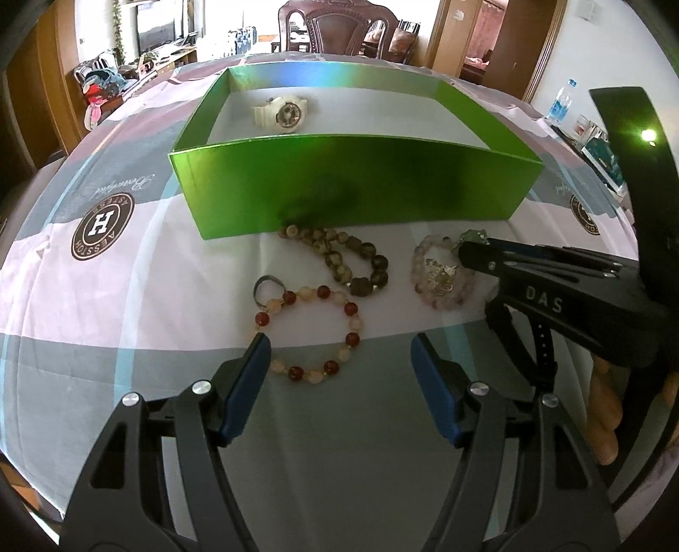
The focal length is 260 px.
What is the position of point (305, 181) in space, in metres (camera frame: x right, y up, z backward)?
(-0.020, 0.050, -0.143)

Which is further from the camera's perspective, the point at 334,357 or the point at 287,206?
the point at 287,206

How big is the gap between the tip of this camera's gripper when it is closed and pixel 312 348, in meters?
0.018

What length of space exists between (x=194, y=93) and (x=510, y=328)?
1.793ft

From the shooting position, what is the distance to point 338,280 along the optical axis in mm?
159

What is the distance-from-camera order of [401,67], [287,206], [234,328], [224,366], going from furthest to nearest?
[401,67]
[287,206]
[234,328]
[224,366]

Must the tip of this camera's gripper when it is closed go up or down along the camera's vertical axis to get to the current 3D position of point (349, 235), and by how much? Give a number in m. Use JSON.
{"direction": "up", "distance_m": 0.059}

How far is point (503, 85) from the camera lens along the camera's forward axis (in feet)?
6.634

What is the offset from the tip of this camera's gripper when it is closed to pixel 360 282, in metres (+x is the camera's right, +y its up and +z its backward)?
(0.013, 0.027, -0.025)

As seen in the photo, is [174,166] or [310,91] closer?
[174,166]

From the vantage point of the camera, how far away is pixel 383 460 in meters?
0.106

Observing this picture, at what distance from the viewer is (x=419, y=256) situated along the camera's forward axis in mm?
177

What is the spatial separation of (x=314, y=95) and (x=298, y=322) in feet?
0.888

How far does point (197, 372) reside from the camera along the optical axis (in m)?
0.119

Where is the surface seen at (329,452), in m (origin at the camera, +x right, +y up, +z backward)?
(-0.005, -0.091, -0.107)

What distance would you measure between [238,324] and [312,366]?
48 mm

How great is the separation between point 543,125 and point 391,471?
0.877 meters

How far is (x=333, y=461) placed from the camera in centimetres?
10.4

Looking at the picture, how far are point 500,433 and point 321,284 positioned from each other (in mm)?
127

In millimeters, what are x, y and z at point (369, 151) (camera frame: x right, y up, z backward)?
(16, 65, -133)

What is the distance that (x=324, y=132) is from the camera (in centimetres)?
26.0

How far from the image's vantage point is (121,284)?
0.138 m

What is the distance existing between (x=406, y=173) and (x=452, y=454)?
170 millimetres

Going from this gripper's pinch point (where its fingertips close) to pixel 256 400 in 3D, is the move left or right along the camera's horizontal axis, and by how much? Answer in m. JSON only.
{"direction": "left", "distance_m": 0.043}

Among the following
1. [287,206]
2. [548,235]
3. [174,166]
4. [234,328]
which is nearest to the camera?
[174,166]

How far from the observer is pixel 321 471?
0.329 ft

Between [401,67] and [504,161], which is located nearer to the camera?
[504,161]
